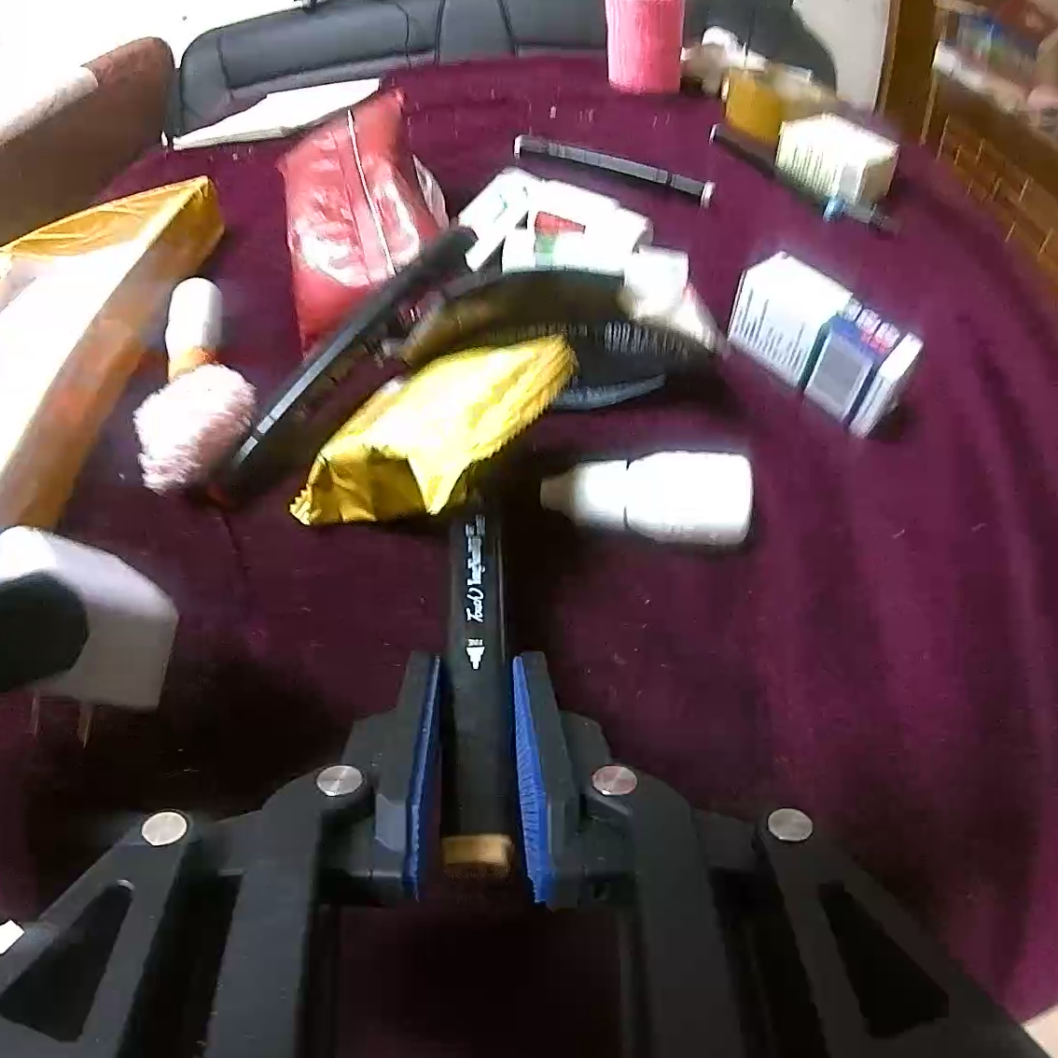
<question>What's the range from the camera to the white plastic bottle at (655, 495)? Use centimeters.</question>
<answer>The depth is 17 cm.</answer>
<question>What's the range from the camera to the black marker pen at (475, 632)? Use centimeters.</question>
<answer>The depth is 13 cm.</answer>
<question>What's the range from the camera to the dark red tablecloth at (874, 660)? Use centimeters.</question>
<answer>The depth is 15 cm.</answer>
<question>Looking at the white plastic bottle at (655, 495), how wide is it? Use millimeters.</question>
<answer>Approximately 26 mm.</answer>
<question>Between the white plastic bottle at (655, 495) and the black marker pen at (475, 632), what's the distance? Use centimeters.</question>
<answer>Just about 7 cm.</answer>
